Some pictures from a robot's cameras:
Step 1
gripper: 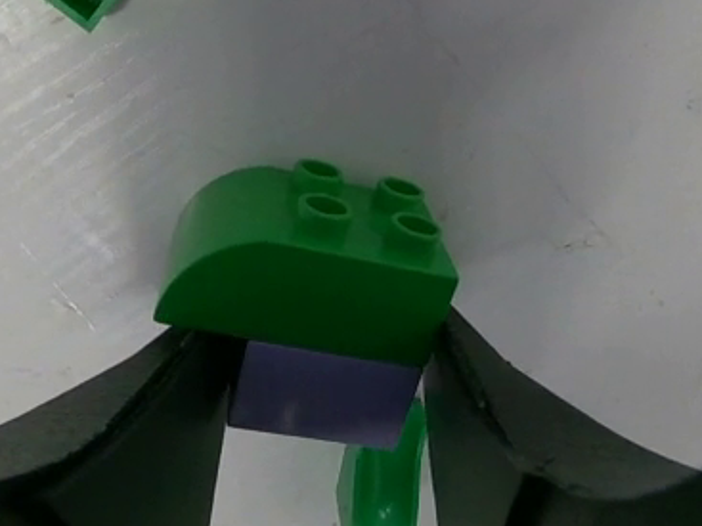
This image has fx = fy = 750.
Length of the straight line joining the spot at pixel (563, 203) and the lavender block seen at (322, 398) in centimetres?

Around 6.5 centimeters.

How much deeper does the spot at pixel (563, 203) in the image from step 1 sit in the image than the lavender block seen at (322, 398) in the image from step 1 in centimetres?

About 2.1 centimeters further away.

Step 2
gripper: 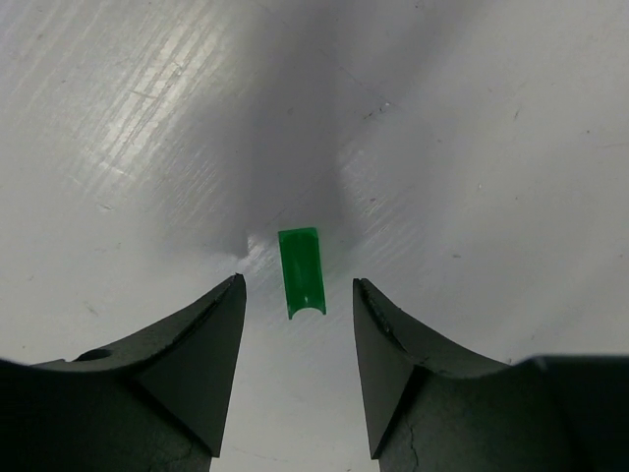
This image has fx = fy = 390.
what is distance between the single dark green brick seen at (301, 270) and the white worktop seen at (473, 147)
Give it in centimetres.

Just about 8.5 centimeters.

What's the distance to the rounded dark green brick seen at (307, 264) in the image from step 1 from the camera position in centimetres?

The camera is 11.9 centimeters from the rounded dark green brick seen at (307, 264) in the image from step 1.

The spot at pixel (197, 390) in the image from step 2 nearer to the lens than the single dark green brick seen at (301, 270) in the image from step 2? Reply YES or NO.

YES.

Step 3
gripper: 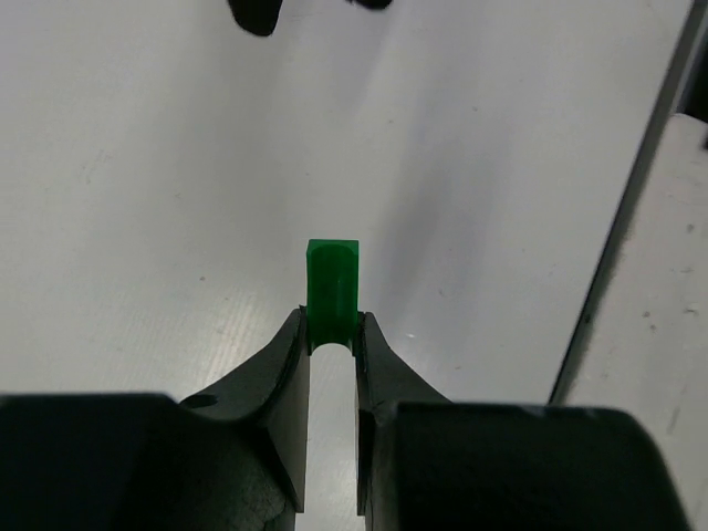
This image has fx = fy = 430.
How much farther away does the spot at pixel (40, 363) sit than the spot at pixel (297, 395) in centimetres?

Around 23.0 centimeters, I think.

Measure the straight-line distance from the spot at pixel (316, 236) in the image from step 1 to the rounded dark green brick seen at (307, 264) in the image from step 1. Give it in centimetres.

Looks like 0.5 centimeters.

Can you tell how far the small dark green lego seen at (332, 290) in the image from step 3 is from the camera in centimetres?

I'd say 13.2 centimeters.

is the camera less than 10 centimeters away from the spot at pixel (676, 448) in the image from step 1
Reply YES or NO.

NO.

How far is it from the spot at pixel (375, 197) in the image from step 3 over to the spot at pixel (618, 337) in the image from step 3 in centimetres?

Estimated: 22.0 centimeters.

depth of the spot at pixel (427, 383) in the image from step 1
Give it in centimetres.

14.9 centimeters.

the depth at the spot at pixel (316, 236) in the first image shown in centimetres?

Estimated at 12.2 centimeters.

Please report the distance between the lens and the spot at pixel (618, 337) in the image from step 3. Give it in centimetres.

Roughly 33.6 centimeters.

